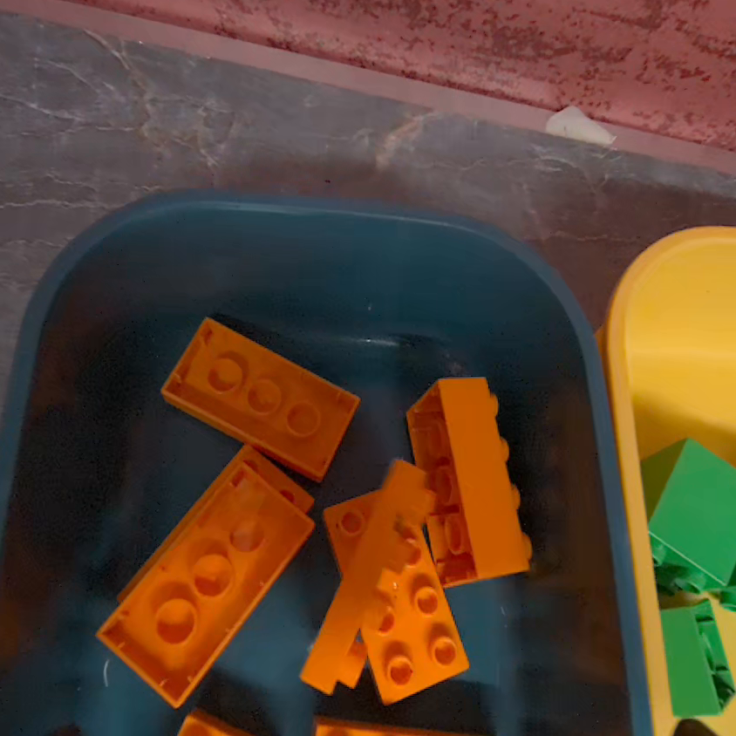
Would the orange brick @ (234, 384) be too wide to fit between fingers spread 7 cm apart?
no
Identify the direction, left or right, in which the orange brick @ (234, 384) must move to be horizontally centred in the picture.
right
